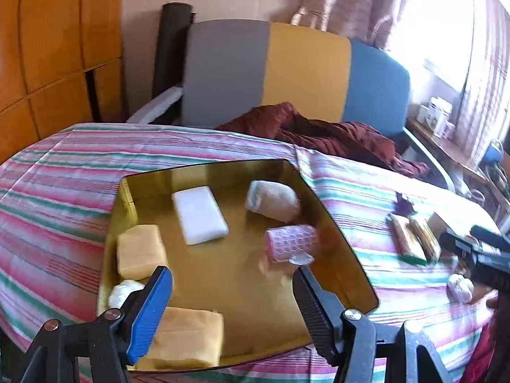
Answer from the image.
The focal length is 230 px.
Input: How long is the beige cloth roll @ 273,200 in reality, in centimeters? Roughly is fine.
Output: About 8 cm.
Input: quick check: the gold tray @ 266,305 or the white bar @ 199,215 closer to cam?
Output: The gold tray.
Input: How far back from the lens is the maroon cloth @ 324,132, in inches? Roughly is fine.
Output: About 24 in.
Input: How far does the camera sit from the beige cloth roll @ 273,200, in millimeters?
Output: About 312 mm.
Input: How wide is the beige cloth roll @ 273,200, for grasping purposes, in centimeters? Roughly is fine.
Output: About 5 cm.
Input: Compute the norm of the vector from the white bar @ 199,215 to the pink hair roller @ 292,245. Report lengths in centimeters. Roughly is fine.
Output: About 13 cm.
